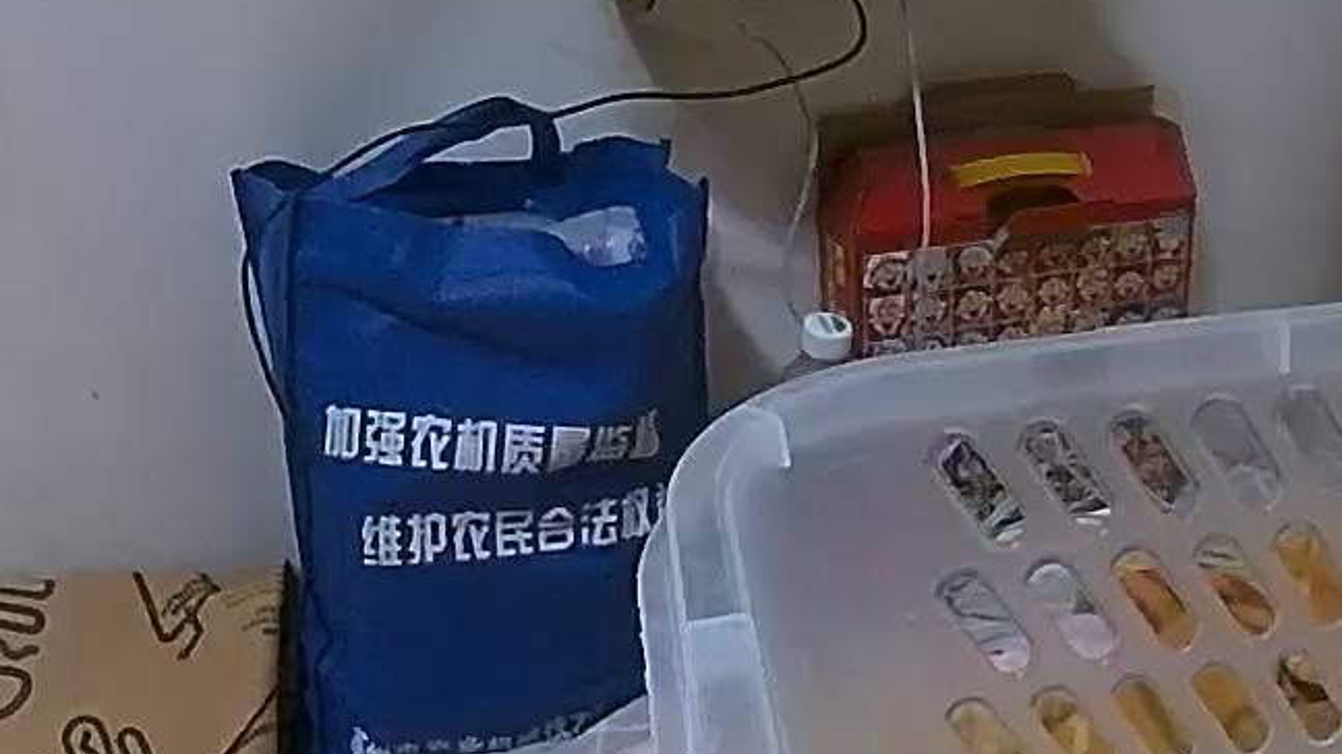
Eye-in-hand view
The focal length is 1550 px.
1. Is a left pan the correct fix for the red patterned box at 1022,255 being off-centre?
No
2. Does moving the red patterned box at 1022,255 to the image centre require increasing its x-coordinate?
No
